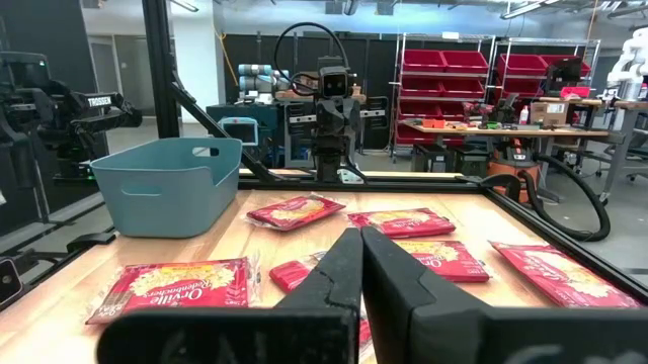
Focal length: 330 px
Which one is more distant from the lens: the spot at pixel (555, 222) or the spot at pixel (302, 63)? The spot at pixel (302, 63)
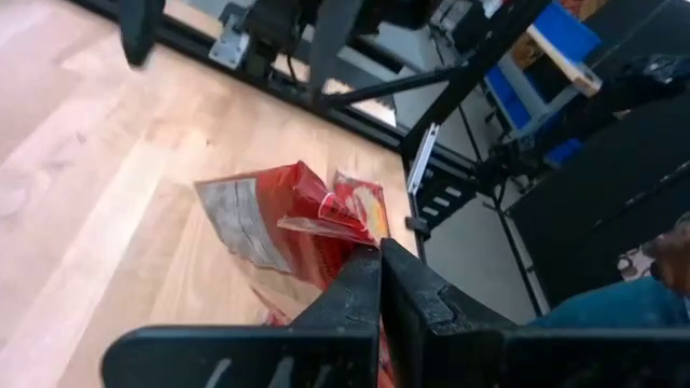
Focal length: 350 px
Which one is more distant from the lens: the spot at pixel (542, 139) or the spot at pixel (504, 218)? The spot at pixel (504, 218)
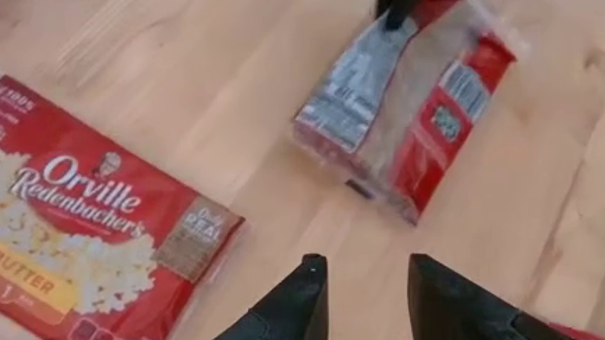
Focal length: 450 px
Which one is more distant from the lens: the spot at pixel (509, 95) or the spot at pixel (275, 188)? The spot at pixel (509, 95)
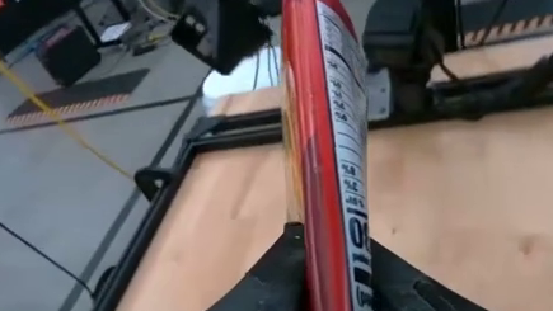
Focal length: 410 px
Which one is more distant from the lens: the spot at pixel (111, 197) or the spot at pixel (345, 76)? The spot at pixel (111, 197)
